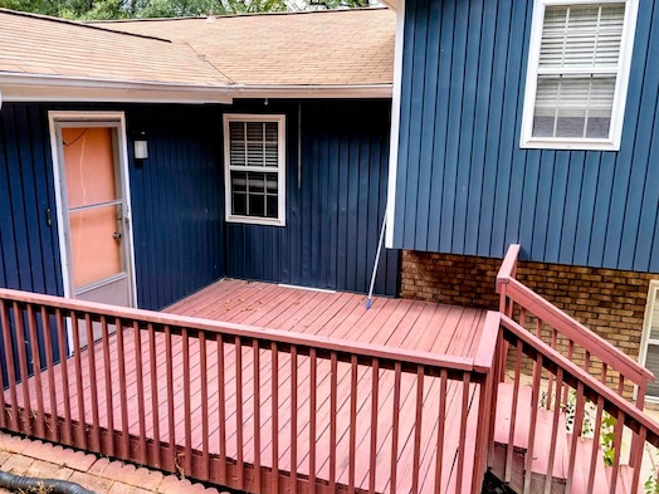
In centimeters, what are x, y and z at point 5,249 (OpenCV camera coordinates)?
(-240, 2, 423)

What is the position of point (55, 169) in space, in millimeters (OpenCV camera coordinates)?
(-2219, -632, 4639)

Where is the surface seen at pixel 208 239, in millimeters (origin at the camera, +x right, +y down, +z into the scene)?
(-1500, -93, 7109)

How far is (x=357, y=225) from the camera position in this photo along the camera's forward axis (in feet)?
22.5

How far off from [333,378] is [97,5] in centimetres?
1835

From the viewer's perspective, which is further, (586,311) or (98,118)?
(586,311)

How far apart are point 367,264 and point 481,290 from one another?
1.34 m

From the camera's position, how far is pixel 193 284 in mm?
6890

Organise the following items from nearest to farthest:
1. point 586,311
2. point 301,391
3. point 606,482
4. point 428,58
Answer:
point 606,482, point 301,391, point 428,58, point 586,311

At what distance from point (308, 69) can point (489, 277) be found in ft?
10.4

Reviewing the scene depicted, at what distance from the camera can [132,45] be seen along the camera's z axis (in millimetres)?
6550

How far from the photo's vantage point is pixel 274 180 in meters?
7.15

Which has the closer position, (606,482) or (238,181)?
(606,482)

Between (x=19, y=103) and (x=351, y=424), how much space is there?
11.1 feet

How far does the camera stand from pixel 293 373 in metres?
3.22

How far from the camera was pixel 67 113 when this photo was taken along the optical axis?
470 cm

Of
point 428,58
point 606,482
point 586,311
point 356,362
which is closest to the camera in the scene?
point 356,362

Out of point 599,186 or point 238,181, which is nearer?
point 599,186

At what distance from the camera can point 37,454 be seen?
3826 millimetres

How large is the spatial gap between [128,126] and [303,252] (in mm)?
2632

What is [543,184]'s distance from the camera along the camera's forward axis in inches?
202

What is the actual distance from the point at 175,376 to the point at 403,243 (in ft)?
8.10

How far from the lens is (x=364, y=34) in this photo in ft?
25.7
